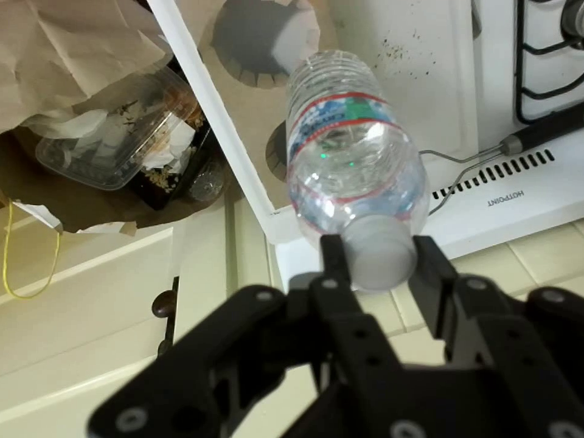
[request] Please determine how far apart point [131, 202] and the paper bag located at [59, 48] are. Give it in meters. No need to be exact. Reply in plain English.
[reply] Taking depth into account, point [131, 202] and the paper bag located at [59, 48] are 0.25 meters apart.
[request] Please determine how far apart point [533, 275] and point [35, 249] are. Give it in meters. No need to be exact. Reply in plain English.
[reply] Taking depth into account, point [533, 275] and point [35, 249] are 1.23 meters apart.
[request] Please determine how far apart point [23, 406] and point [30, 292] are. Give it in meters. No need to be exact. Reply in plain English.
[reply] Taking depth into account, point [23, 406] and point [30, 292] are 0.35 meters apart.
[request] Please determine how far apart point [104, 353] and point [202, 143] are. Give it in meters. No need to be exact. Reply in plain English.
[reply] Taking depth into account, point [104, 353] and point [202, 143] are 0.46 meters apart.
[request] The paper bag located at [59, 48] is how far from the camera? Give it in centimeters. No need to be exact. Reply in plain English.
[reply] The camera sees the paper bag located at [59, 48] at a depth of 56 centimeters.
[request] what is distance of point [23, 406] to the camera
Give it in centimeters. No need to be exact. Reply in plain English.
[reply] The estimated depth of point [23, 406] from the camera is 82 centimeters.
